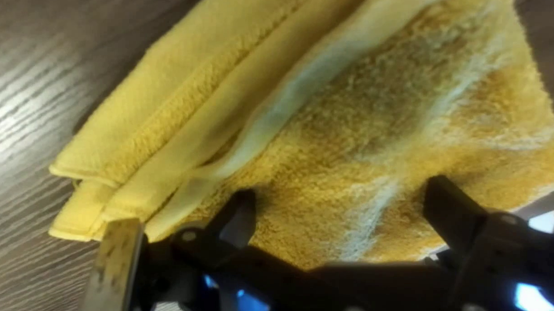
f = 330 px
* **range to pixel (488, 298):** 3 inches
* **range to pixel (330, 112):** 5 inches
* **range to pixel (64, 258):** 7 inches
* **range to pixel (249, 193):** 6 inches
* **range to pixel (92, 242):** 7 inches
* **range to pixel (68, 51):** 4 inches
